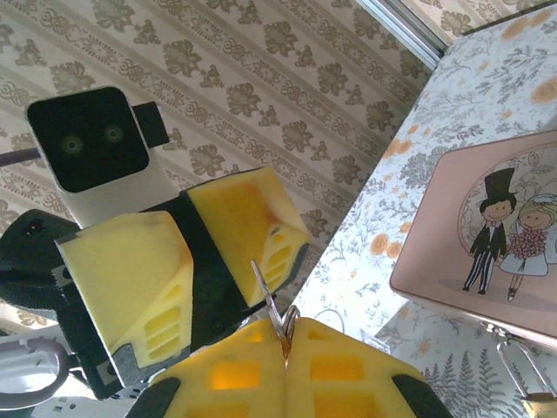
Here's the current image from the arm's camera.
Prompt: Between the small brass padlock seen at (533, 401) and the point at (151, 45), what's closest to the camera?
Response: the small brass padlock seen at (533, 401)

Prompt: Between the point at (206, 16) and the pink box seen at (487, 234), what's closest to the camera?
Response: the pink box seen at (487, 234)

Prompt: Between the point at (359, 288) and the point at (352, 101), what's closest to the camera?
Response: the point at (359, 288)

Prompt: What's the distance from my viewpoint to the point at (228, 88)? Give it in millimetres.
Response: ~670 mm

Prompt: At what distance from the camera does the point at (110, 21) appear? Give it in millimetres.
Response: ~596 mm

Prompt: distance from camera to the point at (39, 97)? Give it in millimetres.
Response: ~592 mm

